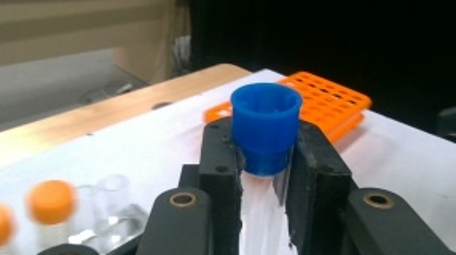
For the blue cap at pixel (267,102), is its width over 30 millimeters?
A: No B: Yes
A
How long is the blue cap at pixel (267,102) in actual size?
A: 27 millimeters B: 17 millimeters C: 10 millimeters
A
In this picture, how far from the camera is the blue cap at pixel (267,102)?
A: 56 millimeters B: 105 millimeters
B
